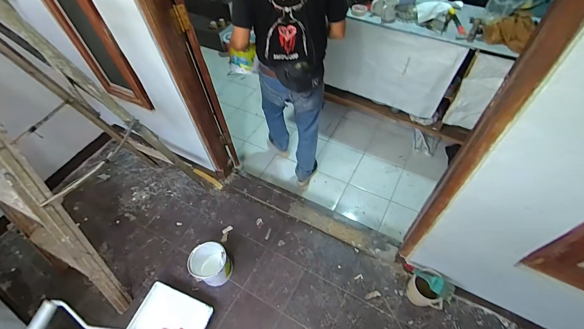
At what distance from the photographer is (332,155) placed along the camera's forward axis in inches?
86.68

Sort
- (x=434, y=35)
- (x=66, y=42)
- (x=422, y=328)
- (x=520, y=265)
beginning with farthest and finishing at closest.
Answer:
(x=66, y=42), (x=434, y=35), (x=422, y=328), (x=520, y=265)

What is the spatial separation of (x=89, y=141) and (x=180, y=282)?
134.0 centimetres

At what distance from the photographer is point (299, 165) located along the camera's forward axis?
78.56 inches

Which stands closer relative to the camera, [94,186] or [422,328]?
[422,328]

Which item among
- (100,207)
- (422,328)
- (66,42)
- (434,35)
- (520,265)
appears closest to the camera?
(520,265)

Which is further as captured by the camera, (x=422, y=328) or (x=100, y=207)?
(x=100, y=207)

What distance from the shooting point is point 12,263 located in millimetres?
1777

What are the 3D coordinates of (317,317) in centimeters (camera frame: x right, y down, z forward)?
(12.6, 76.6, 141.6)

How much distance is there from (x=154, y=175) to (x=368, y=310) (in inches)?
65.77

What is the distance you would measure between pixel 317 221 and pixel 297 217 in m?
0.12

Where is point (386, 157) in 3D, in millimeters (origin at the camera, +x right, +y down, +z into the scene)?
(723, -54, 2152)

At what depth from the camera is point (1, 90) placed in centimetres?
157.7

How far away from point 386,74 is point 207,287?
5.577ft

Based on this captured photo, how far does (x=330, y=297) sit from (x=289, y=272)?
25.4cm

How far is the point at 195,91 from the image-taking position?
1.44 m

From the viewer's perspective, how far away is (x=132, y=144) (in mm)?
1747

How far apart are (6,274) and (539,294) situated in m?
2.83

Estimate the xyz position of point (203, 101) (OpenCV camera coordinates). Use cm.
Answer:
(-48.0, -34.1, 152.8)

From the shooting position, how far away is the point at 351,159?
2.18 metres

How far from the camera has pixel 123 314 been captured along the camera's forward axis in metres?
1.47

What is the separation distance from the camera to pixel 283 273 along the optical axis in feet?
5.12

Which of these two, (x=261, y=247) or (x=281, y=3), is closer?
(x=281, y=3)
